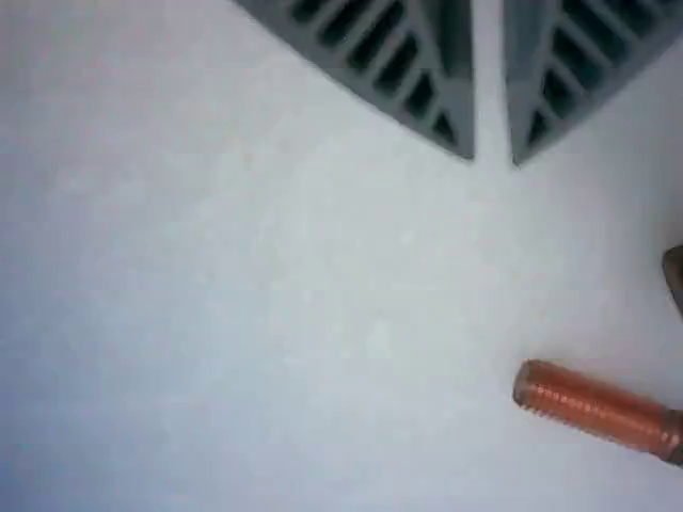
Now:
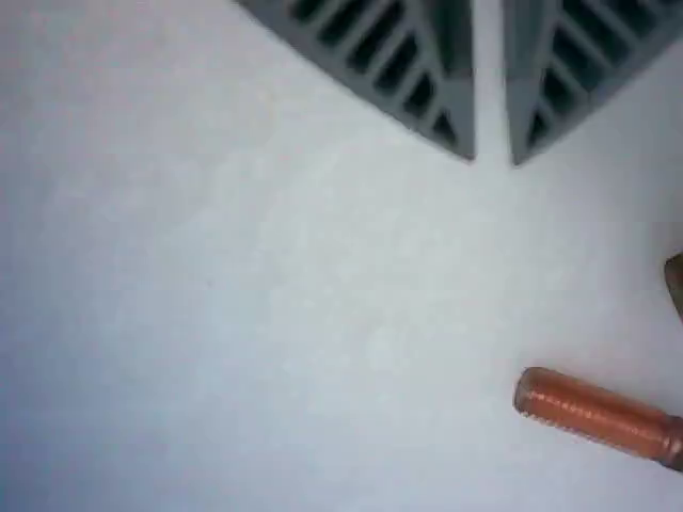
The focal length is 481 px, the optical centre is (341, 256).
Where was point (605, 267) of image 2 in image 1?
[603, 262]
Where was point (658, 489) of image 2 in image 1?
[657, 482]
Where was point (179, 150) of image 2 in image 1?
[178, 146]
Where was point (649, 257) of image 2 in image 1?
[647, 253]
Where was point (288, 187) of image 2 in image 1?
[287, 183]
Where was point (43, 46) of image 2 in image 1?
[42, 42]
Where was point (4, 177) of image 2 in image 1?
[2, 173]
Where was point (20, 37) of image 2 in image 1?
[19, 34]
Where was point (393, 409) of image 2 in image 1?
[392, 403]
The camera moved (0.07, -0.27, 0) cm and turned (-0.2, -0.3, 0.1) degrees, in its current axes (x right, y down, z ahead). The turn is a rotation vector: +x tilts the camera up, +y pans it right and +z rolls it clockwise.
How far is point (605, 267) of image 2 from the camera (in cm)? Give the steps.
In image 1: (603, 262)
Lens distortion: small
With the camera's turn undone = (603, 262) rotated by (0.2, 0.3, -0.1) degrees = (606, 260)
Parallax in y = 260 − 267 = -7 px, too small to triangulate
Depth by eye ≈ 18.3 cm
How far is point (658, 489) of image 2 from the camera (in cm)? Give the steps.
In image 1: (657, 482)
Lens distortion: small
With the camera's turn undone = (657, 482) rotated by (0.2, 0.3, -0.1) degrees = (660, 480)
Parallax in y = 480 − 489 = -9 px, too small to triangulate
Depth by eye ≈ 14.8 cm
